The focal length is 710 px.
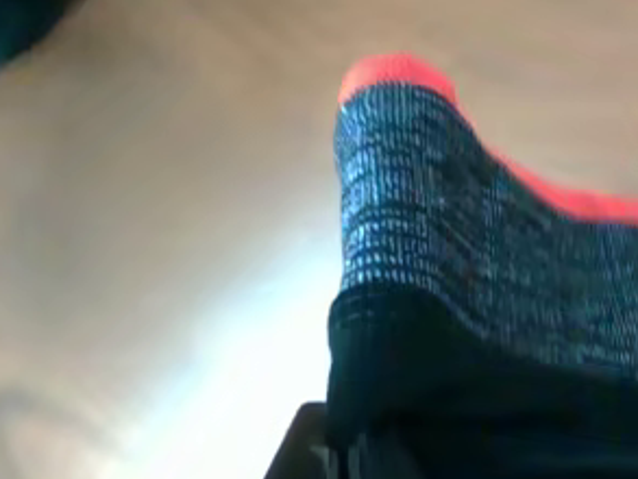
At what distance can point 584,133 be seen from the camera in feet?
0.807

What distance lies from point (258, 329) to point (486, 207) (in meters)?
0.202

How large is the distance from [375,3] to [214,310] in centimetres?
15.1

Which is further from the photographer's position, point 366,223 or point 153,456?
point 153,456

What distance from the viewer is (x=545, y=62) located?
25.0 centimetres

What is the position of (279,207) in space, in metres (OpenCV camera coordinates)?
(-0.016, -0.014, 0.303)

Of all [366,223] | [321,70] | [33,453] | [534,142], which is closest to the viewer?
[366,223]

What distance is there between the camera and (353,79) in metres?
0.283

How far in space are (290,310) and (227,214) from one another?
0.051 m

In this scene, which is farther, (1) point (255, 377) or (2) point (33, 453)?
(2) point (33, 453)

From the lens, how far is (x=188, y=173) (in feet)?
1.059

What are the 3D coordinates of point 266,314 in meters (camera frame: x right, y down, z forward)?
(-0.022, 0.032, 0.310)

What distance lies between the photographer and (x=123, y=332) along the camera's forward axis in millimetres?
347

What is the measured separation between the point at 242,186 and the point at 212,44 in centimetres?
6.5

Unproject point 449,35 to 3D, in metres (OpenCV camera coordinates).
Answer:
(0.050, -0.078, 0.264)

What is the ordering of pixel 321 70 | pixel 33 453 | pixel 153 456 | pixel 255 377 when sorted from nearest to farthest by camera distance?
pixel 321 70 < pixel 255 377 < pixel 153 456 < pixel 33 453

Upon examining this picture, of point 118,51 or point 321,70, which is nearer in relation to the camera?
point 321,70

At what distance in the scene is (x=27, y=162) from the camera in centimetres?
36.7

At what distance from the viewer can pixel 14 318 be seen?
37.9cm

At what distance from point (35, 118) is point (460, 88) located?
22.2 cm

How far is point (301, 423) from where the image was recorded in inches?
3.35

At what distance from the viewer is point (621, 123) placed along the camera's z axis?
240 mm

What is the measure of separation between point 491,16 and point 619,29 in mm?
46
